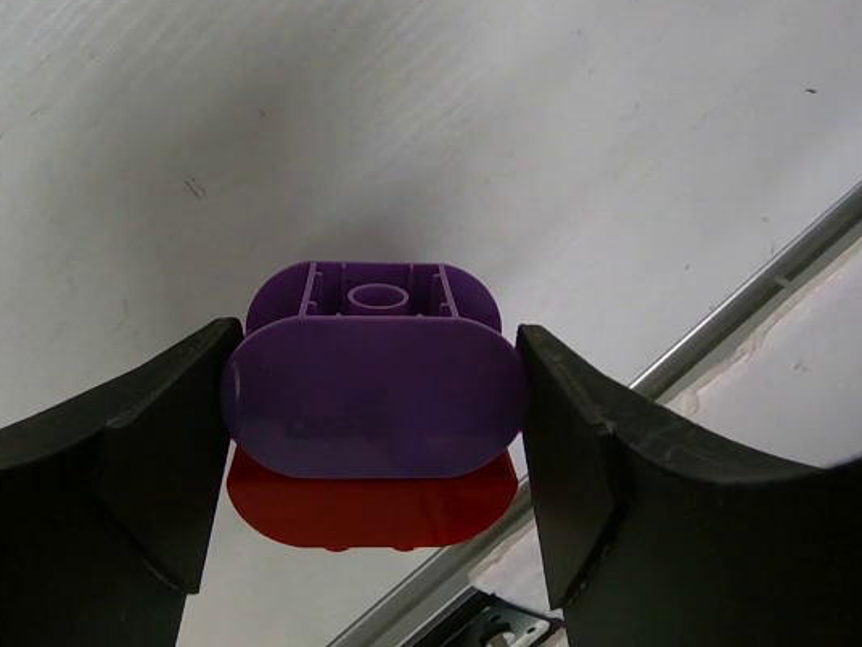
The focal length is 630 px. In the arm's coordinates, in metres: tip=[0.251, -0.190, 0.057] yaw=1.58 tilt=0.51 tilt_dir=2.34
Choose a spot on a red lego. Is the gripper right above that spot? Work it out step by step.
Red lego: at (373, 511)
Where the gripper would land: (378, 337)
Gap right in the image ≈ -0.014 m
Gap up in the image ≈ -0.015 m
Image right, in the arm's axes = (cos(yaw), sin(yaw)) = (cos(1.58), sin(1.58)) = (-0.009, 1.000)
Image up, in the arm's axes = (-sin(yaw), cos(yaw)) = (-1.000, -0.009)
Move = gap right × image right + gap up × image up = -0.014 × (-0.009, 1.000) + (-0.015) × (-1.000, -0.009) = (0.015, -0.014) m
Target = tip + move = (0.251, -0.190) + (0.015, -0.014) = (0.266, -0.204) m
Length of the move = √(0.015² + (-0.014)²) = 0.021 m
Lined up (within 0.02 m)? 0.021 ≥ 0.02, so no
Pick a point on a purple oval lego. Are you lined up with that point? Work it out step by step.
Purple oval lego: at (373, 390)
Where the gripper would land: (378, 337)
Gap right in the image ≈ -0.012 m
Gap up in the image ≈ 0.012 m (as if seen from straight overhead; perspective puts the point's pixel below the landing spot)
Image right, in the arm's axes = (cos(yaw), sin(yaw)) = (cos(1.58), sin(1.58)) = (-0.009, 1.000)
Image up, in the arm's axes = (-sin(yaw), cos(yaw)) = (-1.000, -0.009)
Move = gap right × image right + gap up × image up = -0.012 × (-0.009, 1.000) + 0.012 × (-1.000, -0.009) = (-0.012, -0.012) m
Target = tip + move = (0.251, -0.190) + (-0.012, -0.012) = (0.239, -0.202) m
Length of the move = √((-0.012)² + (-0.012)²) = 0.017 m
Lined up (within 0.02 m)? 0.017 < 0.02, so yes
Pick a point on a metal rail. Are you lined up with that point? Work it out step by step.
Metal rail: at (800, 261)
Where the gripper would land: (378, 337)
Gap right in the image ≈ 0.217 m
Gap up in the image ≈ -0.054 m (as if seen from straight overhead; perspective puts the point's pixel above the landing spot)
Image right, in the arm's axes = (cos(yaw), sin(yaw)) = (cos(1.58), sin(1.58)) = (-0.009, 1.000)
Image up, in the arm's axes = (-sin(yaw), cos(yaw)) = (-1.000, -0.009)
Move = gap right × image right + gap up × image up = 0.217 × (-0.009, 1.000) + (-0.054) × (-1.000, -0.009) = (0.052, 0.217) m
Target = tip + move = (0.251, -0.190) + (0.052, 0.217) = (0.303, 0.027) m
Length of the move = √(0.052² + 0.217²) = 0.223 m
Lined up (within 0.02 m)? 0.223 ≥ 0.02, so no
